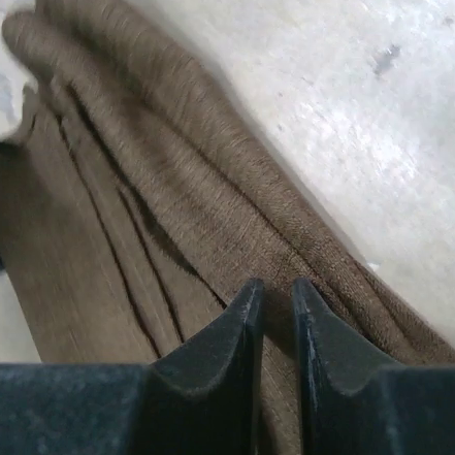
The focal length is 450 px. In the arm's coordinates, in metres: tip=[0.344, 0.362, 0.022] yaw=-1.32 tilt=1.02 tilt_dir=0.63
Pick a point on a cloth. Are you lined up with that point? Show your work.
Cloth: at (144, 207)
Spot straight below the gripper: (282, 286)
Error right in the picture ≈ -0.067 m
Error up in the picture ≈ 0.029 m
Picture right, in the arm's axes = (cos(yaw), sin(yaw)) = (cos(-1.32), sin(-1.32)) = (0.248, -0.969)
Picture up, in the arm's axes = (-sin(yaw), cos(yaw)) = (0.969, 0.248)
Move = error right * picture right + error up * picture up = -0.067 * (0.248, -0.969) + 0.029 * (0.969, 0.248) = (0.011, 0.072) m
Target = tip + move = (0.344, 0.362) + (0.011, 0.072) = (0.355, 0.434) m
Distance to move = sqrt(0.011^2 + 0.072^2) = 0.073 m
Lined up (within 0.02 m)? 0.073 >= 0.02, so no
